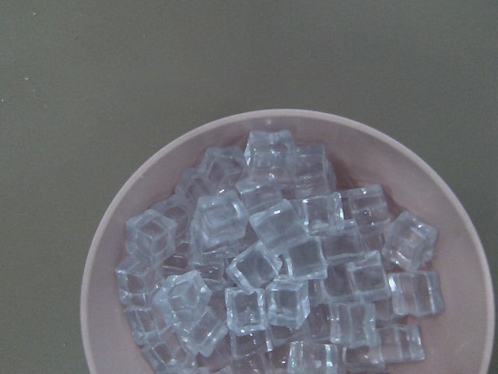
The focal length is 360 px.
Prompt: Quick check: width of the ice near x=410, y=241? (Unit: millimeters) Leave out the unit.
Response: 28

